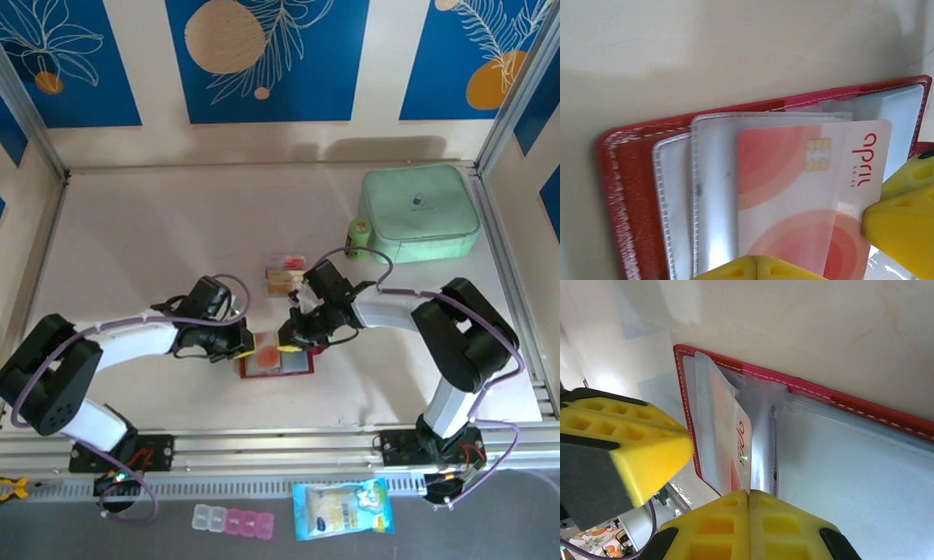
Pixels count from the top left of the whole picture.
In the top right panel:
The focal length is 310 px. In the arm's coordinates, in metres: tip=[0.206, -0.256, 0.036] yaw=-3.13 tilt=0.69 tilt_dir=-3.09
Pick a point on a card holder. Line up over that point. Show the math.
Card holder: at (619, 189)
Where the gripper would land: (734, 251)
Gap right in the image ≈ -0.030 m
Gap up in the image ≈ 0.032 m
Image right, in the arm's axes = (cos(yaw), sin(yaw)) = (cos(-3.13), sin(-3.13)) = (-1.000, -0.012)
Image up, in the arm's axes = (-sin(yaw), cos(yaw)) = (0.012, -1.000)
Move = gap right × image right + gap up × image up = -0.030 × (-1.000, -0.012) + 0.032 × (0.012, -1.000) = (0.030, -0.032) m
Goal = tip + move = (0.206, -0.256) + (0.030, -0.032) = (0.236, -0.288) m
Length of the move = √(0.030² + (-0.032)²) = 0.044 m
Lined up already (within 0.02 m)? 0.044 ≥ 0.02, so no
